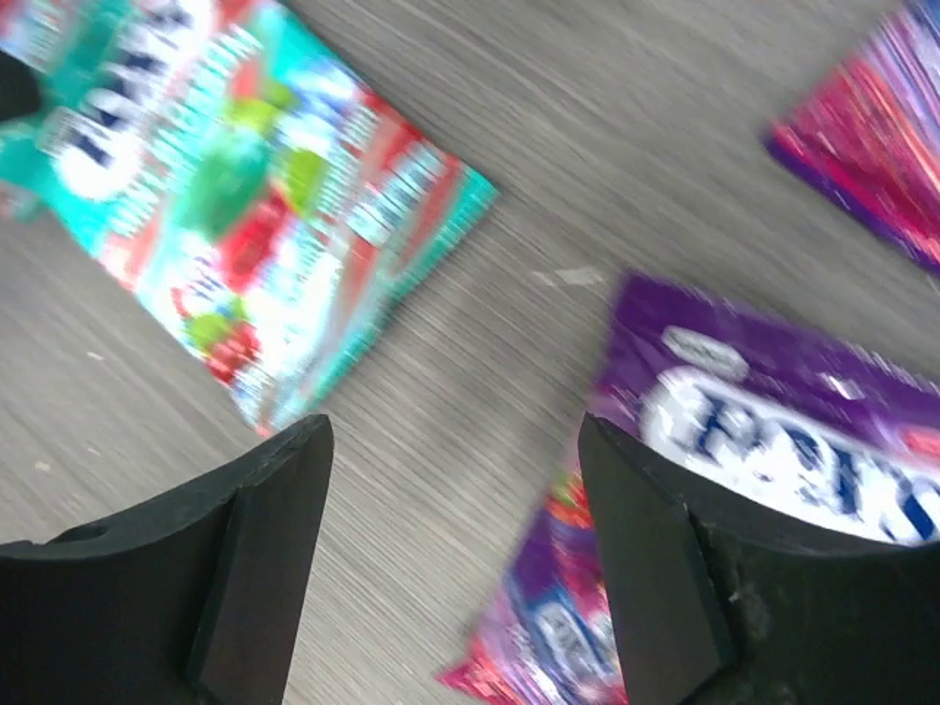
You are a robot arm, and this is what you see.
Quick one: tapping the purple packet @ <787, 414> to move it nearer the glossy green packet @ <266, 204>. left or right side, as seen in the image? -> right
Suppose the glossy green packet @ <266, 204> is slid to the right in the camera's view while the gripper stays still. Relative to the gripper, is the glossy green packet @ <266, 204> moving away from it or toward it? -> toward it
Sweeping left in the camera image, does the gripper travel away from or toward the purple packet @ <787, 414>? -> away from
